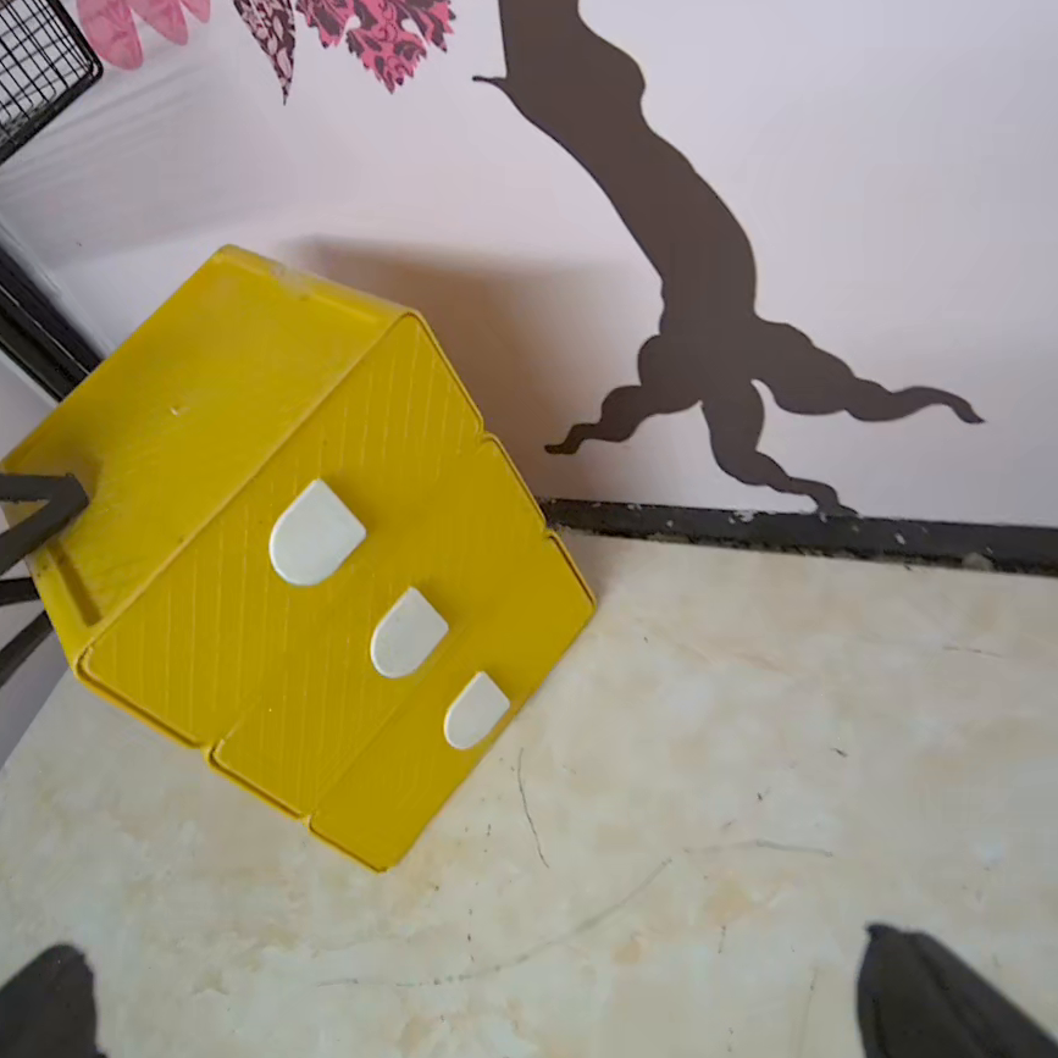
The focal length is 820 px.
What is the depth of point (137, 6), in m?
0.44
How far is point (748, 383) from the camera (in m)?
0.44
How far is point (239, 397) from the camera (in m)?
0.37
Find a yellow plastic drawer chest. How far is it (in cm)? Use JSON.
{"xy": [313, 587], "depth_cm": 35.1}
